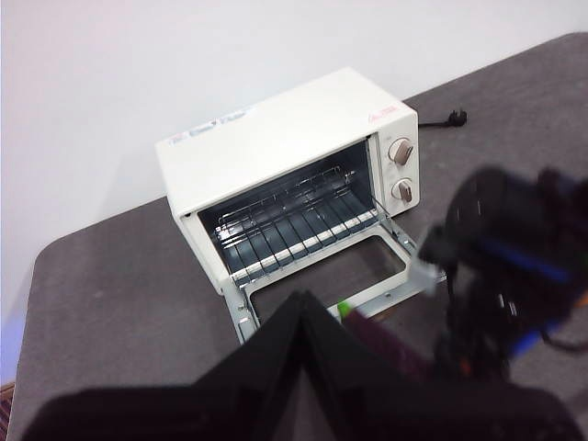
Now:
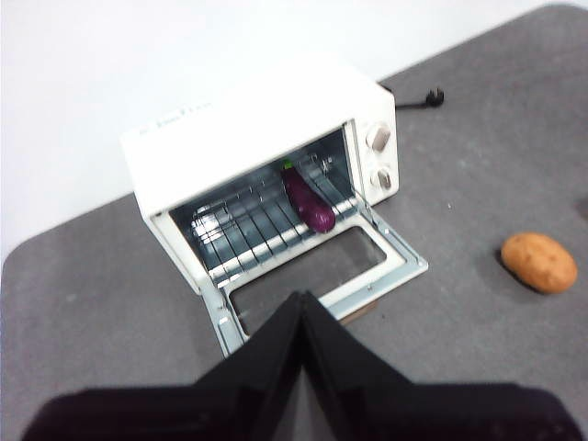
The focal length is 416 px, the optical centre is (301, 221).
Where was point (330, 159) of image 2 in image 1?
[352, 171]
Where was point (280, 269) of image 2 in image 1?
[300, 274]
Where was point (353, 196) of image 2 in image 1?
[374, 206]
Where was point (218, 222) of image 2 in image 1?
[242, 228]
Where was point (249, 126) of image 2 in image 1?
[277, 135]
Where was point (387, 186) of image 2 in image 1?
[408, 199]
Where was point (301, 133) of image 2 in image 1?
[327, 142]
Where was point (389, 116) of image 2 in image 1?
[411, 131]
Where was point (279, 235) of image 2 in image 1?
[301, 242]
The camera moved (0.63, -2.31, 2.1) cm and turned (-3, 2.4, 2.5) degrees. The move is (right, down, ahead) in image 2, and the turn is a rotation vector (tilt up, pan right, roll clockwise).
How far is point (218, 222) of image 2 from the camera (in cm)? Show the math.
In image 1: (242, 228)
Lens distortion: small
Corrected for the turn = (242, 228) rotated by (3, -2.4, -2.5) degrees = (224, 209)
Shift in y = 209 - 222 = -13 px
Pixels from centre = 209 - 221 = -12 px
Depth = (focal length * move down - pixels from centre * move ahead) / shift = (416 * (-2.31) - (-12) * 2.1) / (-13) = (-960.96 - (-25.2)) / (-13) = -935.76 / (-13) = 72.0 cm
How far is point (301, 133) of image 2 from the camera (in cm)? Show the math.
In image 1: (327, 142)
Lens distortion: small
Corrected for the turn = (327, 142) rotated by (3, -2.4, -2.5) degrees = (306, 119)
Shift in y = 119 - 133 = -14 px
Pixels from centre = 119 - 221 = -102 px
Depth = (focal length * move down - pixels from centre * move ahead) / shift = (416 * (-2.31) - (-102) * 2.1) / (-14) = (-960.96 - (-214.2)) / (-14) = -746.76 / (-14) = 53.3 cm
